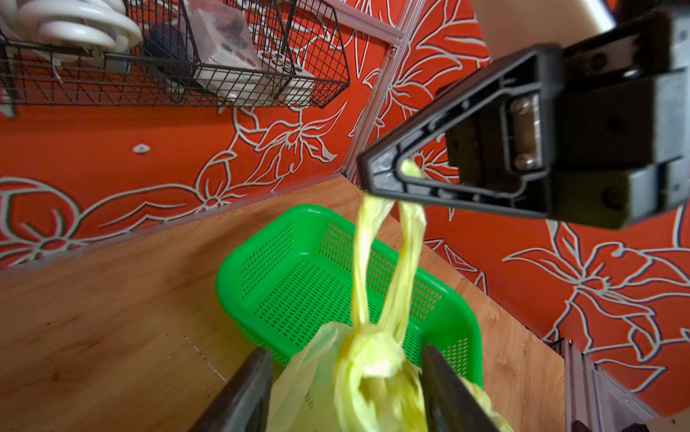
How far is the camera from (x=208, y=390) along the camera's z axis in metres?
0.332

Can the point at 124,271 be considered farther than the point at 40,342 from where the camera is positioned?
Yes

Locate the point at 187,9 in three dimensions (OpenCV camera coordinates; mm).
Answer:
(-159, -196, 265)

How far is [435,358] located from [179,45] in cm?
33.4

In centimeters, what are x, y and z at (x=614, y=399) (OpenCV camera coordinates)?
(56.5, 35.9, 56.0)

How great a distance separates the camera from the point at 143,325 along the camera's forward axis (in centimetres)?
35.6

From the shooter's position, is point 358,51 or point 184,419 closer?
point 184,419

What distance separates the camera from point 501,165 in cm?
11.4

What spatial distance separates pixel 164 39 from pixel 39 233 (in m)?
0.315

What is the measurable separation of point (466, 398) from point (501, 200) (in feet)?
0.243

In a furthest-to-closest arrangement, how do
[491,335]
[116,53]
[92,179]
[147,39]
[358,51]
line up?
[358,51]
[491,335]
[92,179]
[147,39]
[116,53]

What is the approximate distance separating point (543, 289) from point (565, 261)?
8.6 centimetres

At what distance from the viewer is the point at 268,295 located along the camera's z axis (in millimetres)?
448

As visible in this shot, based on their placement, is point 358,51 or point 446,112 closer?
point 446,112

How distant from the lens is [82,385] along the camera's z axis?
296 millimetres

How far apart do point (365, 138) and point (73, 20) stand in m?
0.731

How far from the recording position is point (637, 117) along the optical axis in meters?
0.089

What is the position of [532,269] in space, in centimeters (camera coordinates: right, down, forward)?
(45.5, 12.1, 64.6)

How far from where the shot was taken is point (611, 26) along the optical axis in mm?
103

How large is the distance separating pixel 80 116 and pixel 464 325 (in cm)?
60.3

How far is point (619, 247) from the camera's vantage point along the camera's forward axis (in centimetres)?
53.6

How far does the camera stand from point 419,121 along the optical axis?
98 millimetres

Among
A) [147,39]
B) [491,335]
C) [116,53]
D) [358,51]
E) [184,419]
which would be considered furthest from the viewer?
[358,51]
